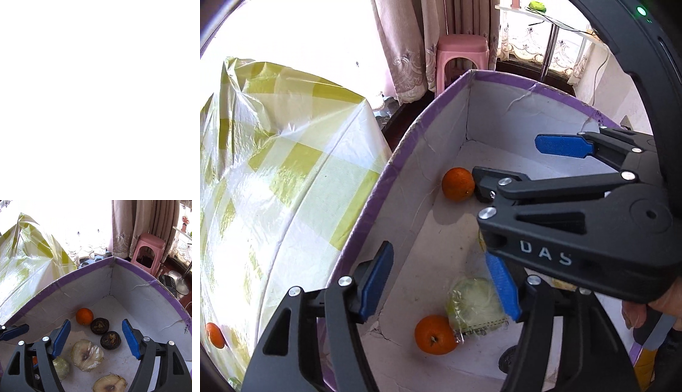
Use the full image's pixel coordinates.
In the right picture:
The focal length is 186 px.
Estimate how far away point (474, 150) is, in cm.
25.5
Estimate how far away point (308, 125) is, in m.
0.147
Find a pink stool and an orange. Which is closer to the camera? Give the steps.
Pink stool: at (462, 44), depth ≈ 70.8 cm
Orange: at (458, 188), depth ≈ 20.0 cm
Comparison: 20.0 < 70.8
Closer: orange
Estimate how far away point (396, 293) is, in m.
0.183
